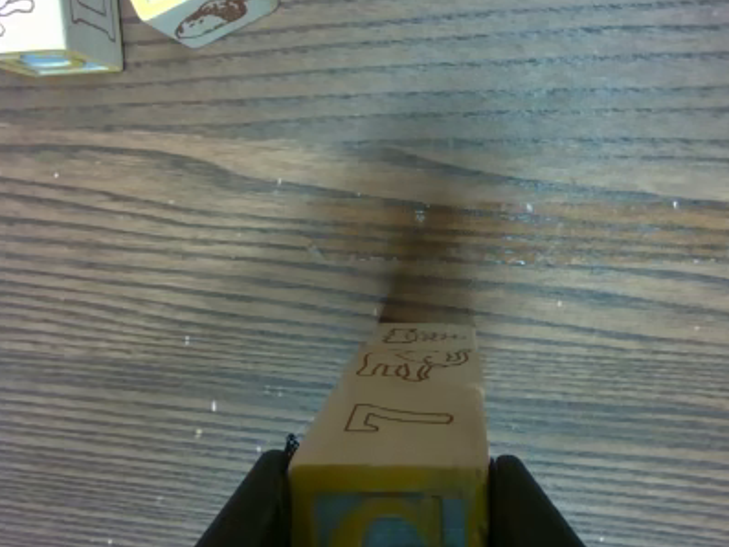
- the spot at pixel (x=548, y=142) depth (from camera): 0.169 m
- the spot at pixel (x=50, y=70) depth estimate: 0.183 m
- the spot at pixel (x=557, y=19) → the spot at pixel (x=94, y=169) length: 0.146 m
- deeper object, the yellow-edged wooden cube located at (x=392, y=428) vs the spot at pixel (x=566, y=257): the spot at pixel (x=566, y=257)
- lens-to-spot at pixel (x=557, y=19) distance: 0.164 m
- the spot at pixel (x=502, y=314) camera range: 0.177 m
